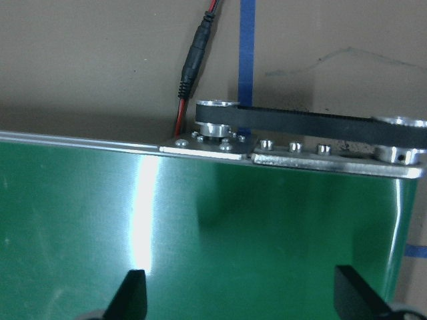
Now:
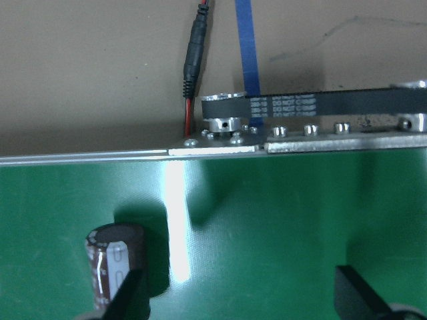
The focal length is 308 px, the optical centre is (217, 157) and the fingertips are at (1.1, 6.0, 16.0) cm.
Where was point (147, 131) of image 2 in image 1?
[137, 124]
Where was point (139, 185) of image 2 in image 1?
[125, 177]
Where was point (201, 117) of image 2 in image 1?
[192, 118]
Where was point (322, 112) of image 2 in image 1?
[307, 132]
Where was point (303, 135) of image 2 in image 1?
[287, 150]
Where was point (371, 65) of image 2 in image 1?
[357, 94]
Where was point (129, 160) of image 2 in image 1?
[119, 151]
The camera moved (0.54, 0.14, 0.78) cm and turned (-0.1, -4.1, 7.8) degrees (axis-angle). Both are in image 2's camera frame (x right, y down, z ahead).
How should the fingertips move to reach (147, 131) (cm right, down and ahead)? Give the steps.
Same point in image 1: (137, 124)
Lens distortion: small
With the camera's turn undone = (137, 124) rotated by (0.1, 4.1, -7.8) degrees = (156, 133)
Disparity in x = 156 - 147 = 9 px, too small to triangulate
Estimated depth ≈ 23.4 cm
Right of the camera = (x - centre x) * depth / focal length = (147 - 217) * 23.4 / 308 = -5.3 cm
Down from the camera = (y - centre y) * depth / focal length = (131 - 157) * 23.4 / 308 = -2.0 cm
Offset = (right, down, depth) - fingertips = (-5.3, -2.0, 23.4) - (1.1, 6.0, 16.0) = (-6.4, -8.0, 7.4) cm
Between the fingers? no
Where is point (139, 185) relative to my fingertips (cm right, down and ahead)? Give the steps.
Same point in image 1: (125, 177)
Lens distortion: small
With the camera's turn undone = (125, 177) rotated by (0.1, 4.1, -7.8) degrees = (152, 187)
Disparity in x = 152 - 139 = 13 px
Pixels from centre = 152 - 217 = -65 px
Depth = (focal length * move right - pixels from centre * move ahead) / disparity = (308 * 0.54 - (-65) * 0.78) / 13 = (166.32 - (-50.7)) / 13 = 217.02 / 13 = 16.7 cm
Right of the camera = (x - centre x) * depth / focal length = (139 - 217) * 16.7 / 308 = -4.2 cm
Down from the camera = (y - centre y) * depth / focal length = (185 - 157) * 16.7 / 308 = 1.5 cm
Offset = (right, down, depth) - fingertips = (-4.2, 1.5, 16.7) - (1.1, 6.0, 16.0) = (-5.3, -4.5, 0.7) cm
Between the fingers? no
